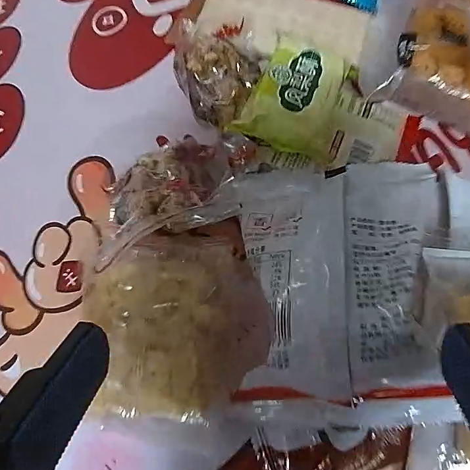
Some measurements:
Input: The small green packet seen at <289, 112> — depth?
Output: Its depth is about 17.7 centimeters.
Input: How far should the jaws open to grab the small green packet seen at <289, 112>?
Output: My estimate is 3.8 centimeters.
